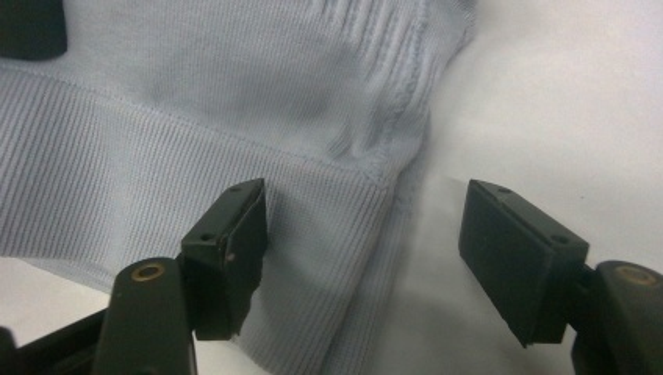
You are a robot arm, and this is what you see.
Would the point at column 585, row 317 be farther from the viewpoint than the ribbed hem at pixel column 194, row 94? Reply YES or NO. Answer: NO
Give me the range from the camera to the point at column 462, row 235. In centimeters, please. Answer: It's 11.3 cm away.
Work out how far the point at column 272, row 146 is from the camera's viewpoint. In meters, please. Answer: Approximately 0.114 m.
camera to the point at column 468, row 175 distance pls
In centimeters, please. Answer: 11.5 cm.
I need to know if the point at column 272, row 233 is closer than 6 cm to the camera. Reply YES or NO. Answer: NO
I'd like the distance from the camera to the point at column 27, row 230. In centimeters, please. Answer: Roughly 13.3 cm from the viewpoint.
